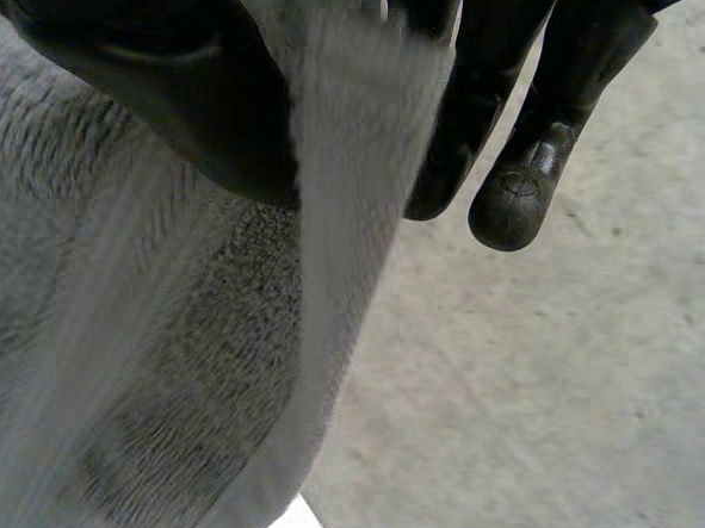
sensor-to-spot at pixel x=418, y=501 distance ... 679 mm
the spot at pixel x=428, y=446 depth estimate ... 679 mm
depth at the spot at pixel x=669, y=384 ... 616 mm
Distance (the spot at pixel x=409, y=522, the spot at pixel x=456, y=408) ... 180 mm
